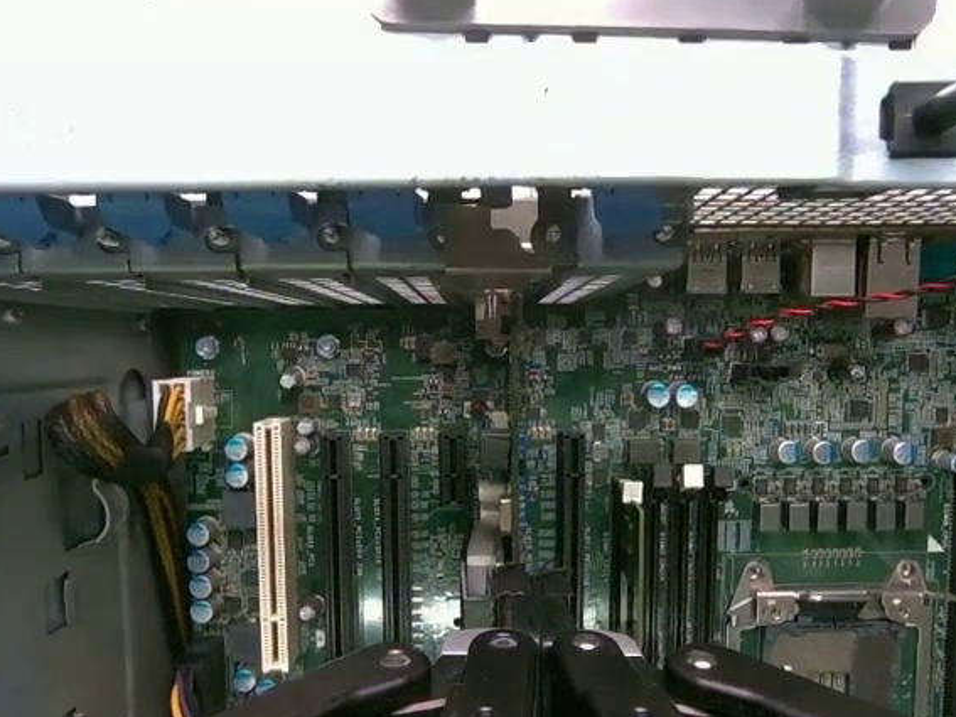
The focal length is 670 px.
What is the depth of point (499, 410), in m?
0.23
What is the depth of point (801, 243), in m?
0.21
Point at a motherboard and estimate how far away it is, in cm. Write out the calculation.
Pixel: (747, 495)
Edge pixels: (189, 482), (954, 506)
Size in pixels = sqrt((954 - 189)**2 + (506 - 482)**2) = 765 px
Actual size ~ 27.4 cm
Depth = focal length * actual size / size in pixels = 670 * 27.4 / 765 = 24.0 cm
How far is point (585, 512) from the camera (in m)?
0.23
